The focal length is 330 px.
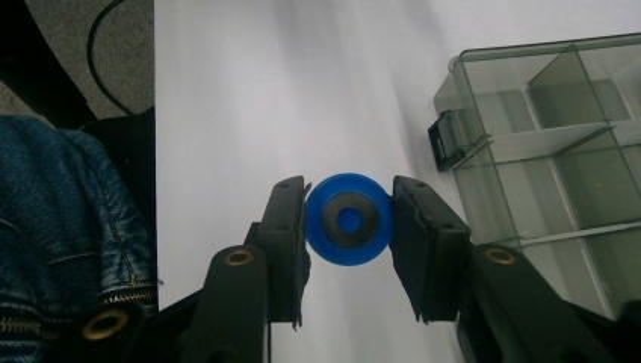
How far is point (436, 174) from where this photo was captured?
19.0 centimetres

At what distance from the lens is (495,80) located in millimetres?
195

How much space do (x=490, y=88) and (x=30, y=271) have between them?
0.28 meters

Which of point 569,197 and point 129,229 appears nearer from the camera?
point 569,197

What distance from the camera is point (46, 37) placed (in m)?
0.95

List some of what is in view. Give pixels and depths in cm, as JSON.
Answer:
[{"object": "round blue disc", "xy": [348, 221], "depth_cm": 8.8}, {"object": "denim sleeve", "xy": [68, 220], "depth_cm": 21.7}]

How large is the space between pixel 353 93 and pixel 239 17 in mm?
91

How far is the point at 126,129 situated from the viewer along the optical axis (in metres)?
0.31

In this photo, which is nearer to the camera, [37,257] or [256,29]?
[37,257]

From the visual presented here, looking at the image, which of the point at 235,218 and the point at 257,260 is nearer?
the point at 257,260

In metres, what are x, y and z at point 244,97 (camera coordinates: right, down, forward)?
(-0.046, -0.051, 0.198)

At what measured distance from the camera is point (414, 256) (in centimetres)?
7.5

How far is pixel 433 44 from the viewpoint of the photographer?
0.22 m

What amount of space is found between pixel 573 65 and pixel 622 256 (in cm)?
10.0

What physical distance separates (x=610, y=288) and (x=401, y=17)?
7.91 inches

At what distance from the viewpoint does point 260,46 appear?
0.21 m

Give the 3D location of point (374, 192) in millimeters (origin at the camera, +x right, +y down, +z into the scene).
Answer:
(14, 3, 87)

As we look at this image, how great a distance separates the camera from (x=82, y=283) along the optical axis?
20.4 cm
